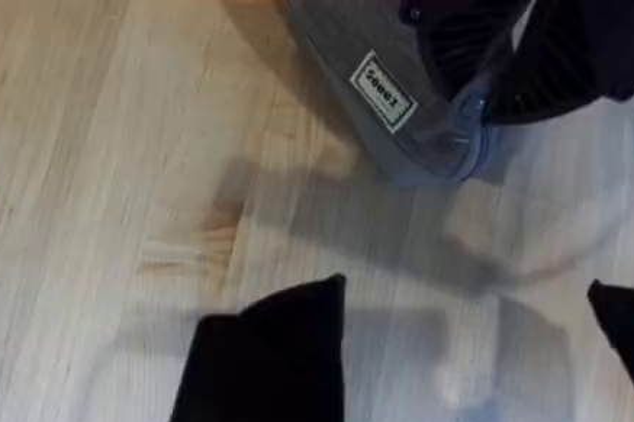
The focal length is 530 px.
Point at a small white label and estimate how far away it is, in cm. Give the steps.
Location: (392, 103)
Opposite edges: (360, 66), (407, 121)
Size in pixels = sqrt((407 - 360)**2 + (121 - 66)**2) = 72 px
Physical size ~ 3.7 cm
Depth = focal length * physical size / size in pixels = 530 * 3.7 / 72 = 27.2 cm
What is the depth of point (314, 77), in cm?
30.8
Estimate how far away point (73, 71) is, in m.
0.295
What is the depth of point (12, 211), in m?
0.279
